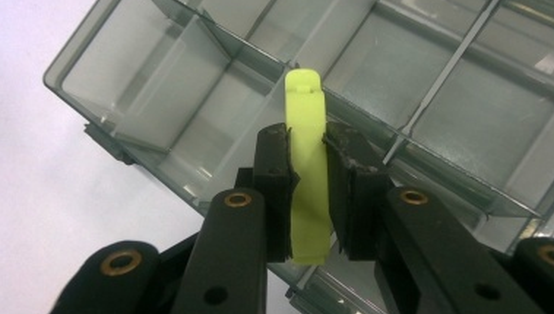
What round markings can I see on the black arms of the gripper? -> They have brass-coloured rings set into them.
distance from camera to the compartment box at (193,70) in inches? Answer in JSON. -> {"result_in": 6.0}
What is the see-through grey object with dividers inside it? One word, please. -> Box
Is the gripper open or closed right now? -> It is closed around a yellow-green piece.
Along the viewing direction, how far away is the spot at pixel (418,83) in inches? Answer in JSON. -> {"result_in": 5.9}
Judging by depth only, is the spot at pixel (59,116) nearer to the viewer than the spot at pixel (442,95)? Answer in JSON. -> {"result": false}
Guess how far the yellow-green plastic clip at (307,158) is from the lens. Report lengths in inches. Answer in JSON. -> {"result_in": 3.7}
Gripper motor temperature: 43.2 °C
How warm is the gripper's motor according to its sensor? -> 43.2 °C
